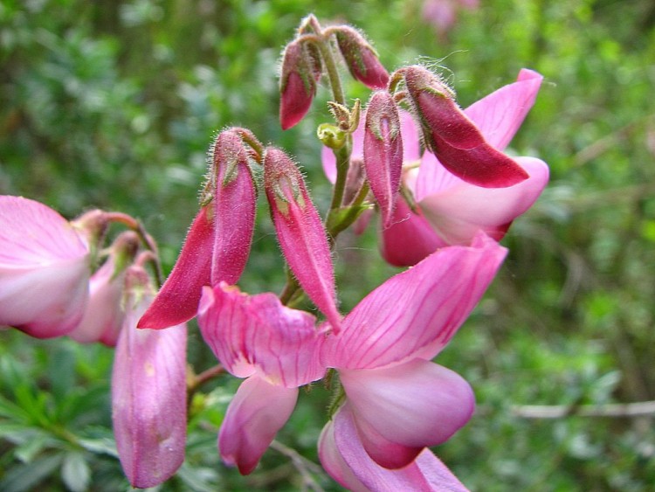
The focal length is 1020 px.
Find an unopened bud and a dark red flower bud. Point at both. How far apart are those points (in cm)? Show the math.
Unopened bud: pixel (300, 232), depth ≈ 7.4 cm
Dark red flower bud: pixel (383, 150), depth ≈ 7.5 cm
Difference across the image ≈ 0.9 cm
Depth difference = 7.5 - 7.4 = 0.1 cm
Total distance = √(difference across the image² + depth difference²) = √(0.9² + 0.1²) = 0.9 cm
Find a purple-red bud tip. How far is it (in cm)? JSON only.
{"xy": [361, 58], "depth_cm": 8.6}
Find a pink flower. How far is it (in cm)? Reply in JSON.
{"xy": [407, 350], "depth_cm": 7.1}
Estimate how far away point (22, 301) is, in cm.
8.1
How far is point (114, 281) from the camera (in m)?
0.092
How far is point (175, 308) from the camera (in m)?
0.073
